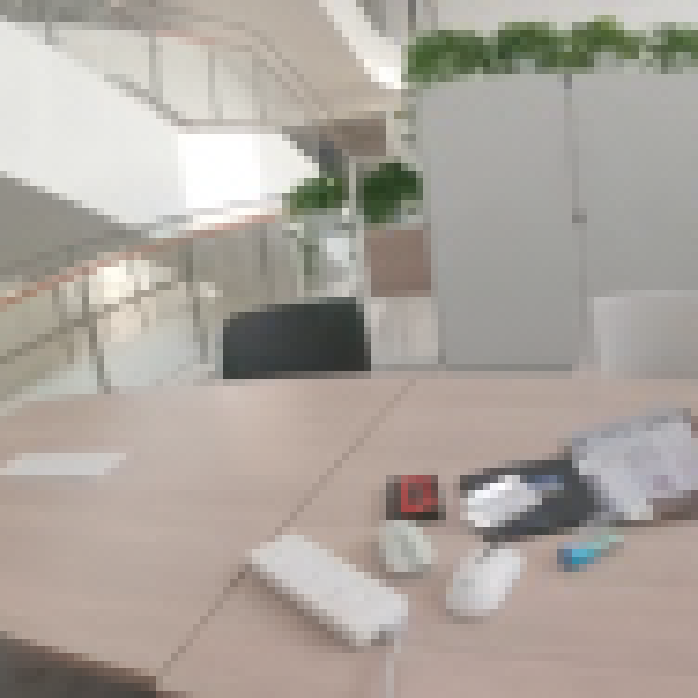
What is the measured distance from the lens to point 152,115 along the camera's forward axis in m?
4.34

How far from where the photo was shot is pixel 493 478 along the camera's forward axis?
36.74 inches

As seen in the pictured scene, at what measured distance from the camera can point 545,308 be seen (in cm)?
325.4

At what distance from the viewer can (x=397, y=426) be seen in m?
1.24

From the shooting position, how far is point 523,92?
306.9cm

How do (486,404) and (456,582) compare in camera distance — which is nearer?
(456,582)

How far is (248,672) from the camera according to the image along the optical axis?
621 millimetres

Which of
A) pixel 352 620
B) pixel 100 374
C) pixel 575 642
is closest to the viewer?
pixel 575 642

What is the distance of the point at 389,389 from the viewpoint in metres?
1.48

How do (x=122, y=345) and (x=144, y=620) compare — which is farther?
(x=122, y=345)

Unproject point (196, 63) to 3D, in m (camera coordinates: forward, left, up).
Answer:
(5.058, 1.351, 2.522)

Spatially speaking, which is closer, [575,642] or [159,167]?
[575,642]

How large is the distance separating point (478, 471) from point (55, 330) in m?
3.66

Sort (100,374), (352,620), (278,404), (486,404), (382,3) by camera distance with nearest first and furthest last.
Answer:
(352,620)
(486,404)
(278,404)
(100,374)
(382,3)

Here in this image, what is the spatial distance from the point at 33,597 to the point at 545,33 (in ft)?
10.97

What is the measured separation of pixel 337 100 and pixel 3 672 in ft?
24.70

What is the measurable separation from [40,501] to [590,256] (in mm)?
2769

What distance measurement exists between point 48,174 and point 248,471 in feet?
9.96

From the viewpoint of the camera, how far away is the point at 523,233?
127.16 inches

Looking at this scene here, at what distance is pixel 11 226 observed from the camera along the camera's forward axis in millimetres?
3572

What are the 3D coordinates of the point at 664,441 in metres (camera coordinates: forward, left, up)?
(0.903, -0.478, -0.124)

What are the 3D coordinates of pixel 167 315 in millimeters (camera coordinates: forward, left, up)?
(4711, 1342, 301)

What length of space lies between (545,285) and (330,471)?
2441mm
